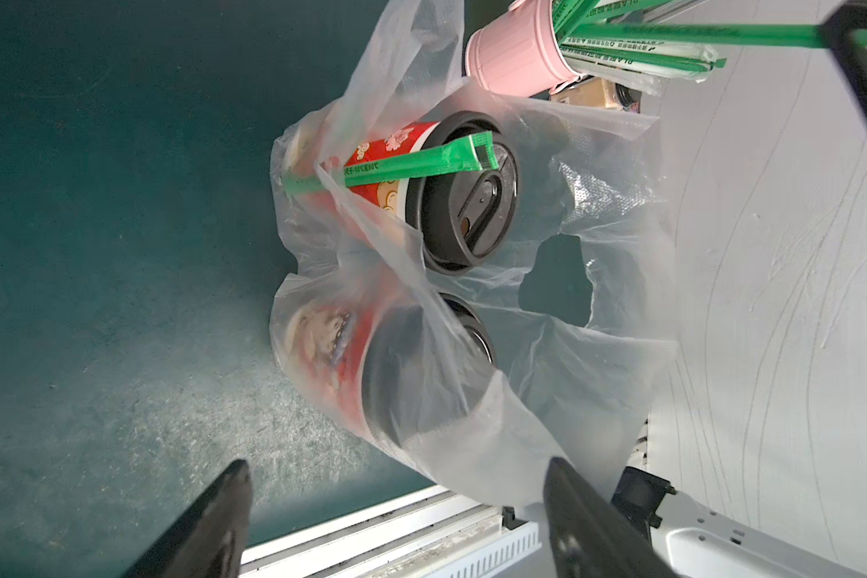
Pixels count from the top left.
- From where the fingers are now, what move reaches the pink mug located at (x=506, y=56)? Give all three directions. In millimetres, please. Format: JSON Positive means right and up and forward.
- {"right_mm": 116, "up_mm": 94, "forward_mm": 396}
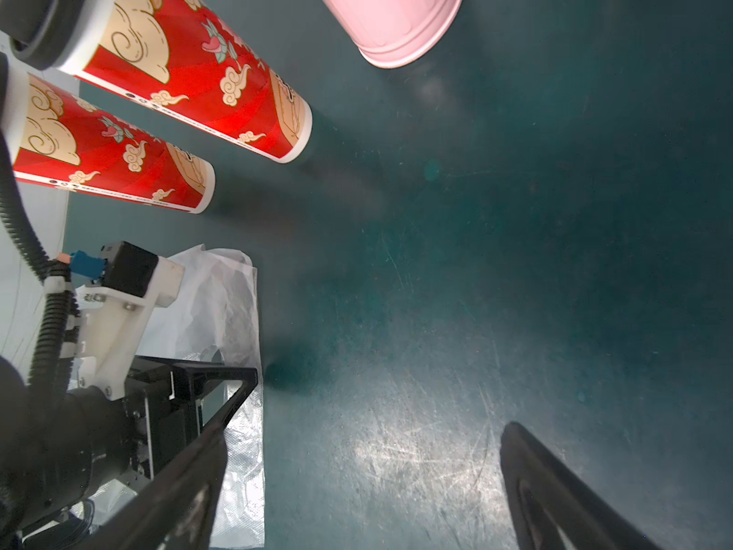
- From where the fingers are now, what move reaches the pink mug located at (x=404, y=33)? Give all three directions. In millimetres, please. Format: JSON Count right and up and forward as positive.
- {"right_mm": 33, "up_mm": 131, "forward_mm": 210}
